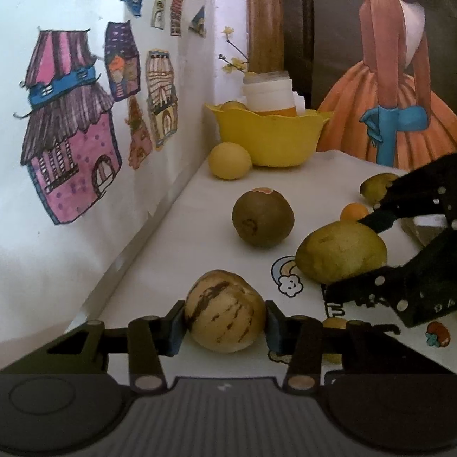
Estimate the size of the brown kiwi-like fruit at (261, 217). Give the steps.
Actual span ≈ 5.3 cm
Edges: (246, 192), (278, 243)
Span in pixels = √((278 − 246)² + (243 − 192)²) = 60 px
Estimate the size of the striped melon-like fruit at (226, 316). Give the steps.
Actual span ≈ 4.4 cm
Edges: (193, 285), (253, 341)
Span in pixels = √((253 − 193)² + (341 − 285)²) = 82 px
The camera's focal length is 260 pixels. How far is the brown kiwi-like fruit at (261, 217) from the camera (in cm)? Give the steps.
Distance = focal length × actual span / span in pixels = 260 × 5.3 / 60 = 23.0 cm
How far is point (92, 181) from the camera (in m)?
0.143
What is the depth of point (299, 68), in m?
0.598
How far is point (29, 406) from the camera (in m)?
0.039
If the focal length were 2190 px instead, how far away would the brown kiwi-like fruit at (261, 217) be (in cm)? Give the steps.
Distance = focal length × actual span / span in pixels = 2190 × 5.3 / 60 = 193.4 cm
